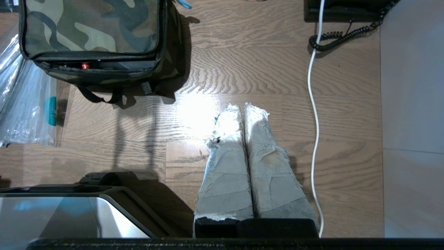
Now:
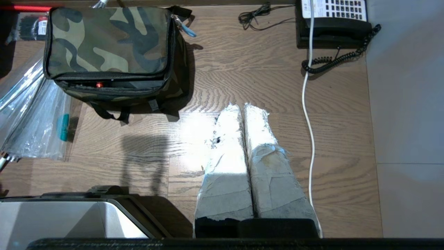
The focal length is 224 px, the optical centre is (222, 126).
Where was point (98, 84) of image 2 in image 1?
[84, 65]
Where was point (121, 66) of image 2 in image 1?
[107, 44]
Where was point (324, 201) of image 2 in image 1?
[327, 187]
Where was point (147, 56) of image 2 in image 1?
[136, 33]
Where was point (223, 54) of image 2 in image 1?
[222, 28]
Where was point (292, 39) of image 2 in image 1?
[299, 10]
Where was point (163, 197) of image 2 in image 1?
[161, 182]
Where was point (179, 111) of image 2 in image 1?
[175, 92]
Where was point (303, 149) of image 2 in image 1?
[307, 133]
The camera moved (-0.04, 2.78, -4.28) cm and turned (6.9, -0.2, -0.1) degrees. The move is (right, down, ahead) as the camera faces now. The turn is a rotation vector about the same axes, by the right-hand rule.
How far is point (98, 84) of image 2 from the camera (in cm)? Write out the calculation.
Same point in image 1: (84, 65)
Lens distortion: small
With the camera's turn undone = (84, 65) rotated by (-6.9, 0.2, 0.1) degrees = (89, 93)
Disparity in x = 89 - 98 = -9 px, too small to triangulate
Depth: about 57.8 cm
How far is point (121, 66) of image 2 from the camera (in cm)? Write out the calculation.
Same point in image 1: (107, 44)
Lens distortion: small
With the camera's turn undone = (107, 44) rotated by (-6.9, 0.2, 0.1) degrees = (112, 73)
Disparity in x = 112 - 121 = -9 px, too small to triangulate
Depth: about 54.5 cm
